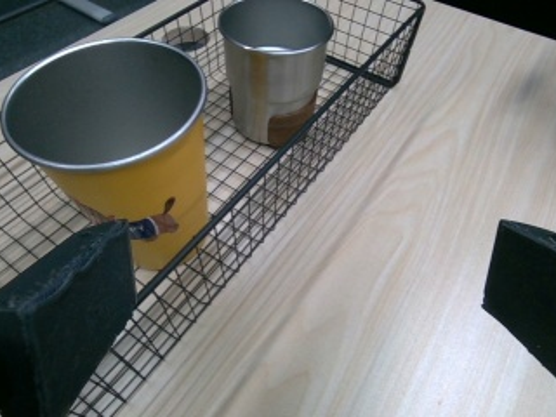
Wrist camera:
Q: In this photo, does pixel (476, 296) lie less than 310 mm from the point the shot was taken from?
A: yep
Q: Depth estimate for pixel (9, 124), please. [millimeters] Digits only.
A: 151
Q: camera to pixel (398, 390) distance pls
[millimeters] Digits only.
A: 200
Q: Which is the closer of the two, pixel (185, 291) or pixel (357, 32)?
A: pixel (185, 291)
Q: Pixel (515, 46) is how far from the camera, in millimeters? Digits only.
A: 407
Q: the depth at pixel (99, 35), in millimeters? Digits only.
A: 393
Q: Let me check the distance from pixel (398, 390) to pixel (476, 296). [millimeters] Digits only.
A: 80
